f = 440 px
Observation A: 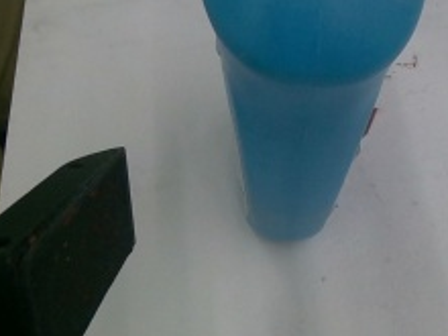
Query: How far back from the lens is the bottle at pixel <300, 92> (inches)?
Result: 3.7 inches
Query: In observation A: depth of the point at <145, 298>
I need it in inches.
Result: 8.9 inches
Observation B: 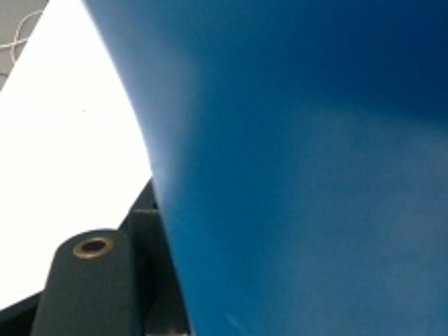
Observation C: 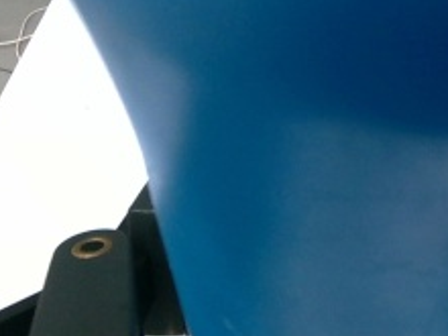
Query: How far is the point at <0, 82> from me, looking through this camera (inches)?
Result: 59.5 inches
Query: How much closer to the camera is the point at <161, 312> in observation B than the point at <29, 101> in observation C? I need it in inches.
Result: 7.5 inches
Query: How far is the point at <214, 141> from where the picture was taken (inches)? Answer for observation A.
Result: 10.0 inches
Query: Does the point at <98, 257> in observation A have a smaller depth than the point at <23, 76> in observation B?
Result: yes
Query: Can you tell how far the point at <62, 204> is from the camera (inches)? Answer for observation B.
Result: 8.6 inches
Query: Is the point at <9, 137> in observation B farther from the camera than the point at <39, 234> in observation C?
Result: yes
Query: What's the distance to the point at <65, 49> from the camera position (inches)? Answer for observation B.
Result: 12.4 inches
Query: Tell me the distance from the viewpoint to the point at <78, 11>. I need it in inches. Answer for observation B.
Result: 14.0 inches
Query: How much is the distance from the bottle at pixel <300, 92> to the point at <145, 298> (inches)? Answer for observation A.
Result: 6.5 inches
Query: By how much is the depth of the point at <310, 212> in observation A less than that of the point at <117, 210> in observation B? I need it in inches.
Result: 1.3 inches
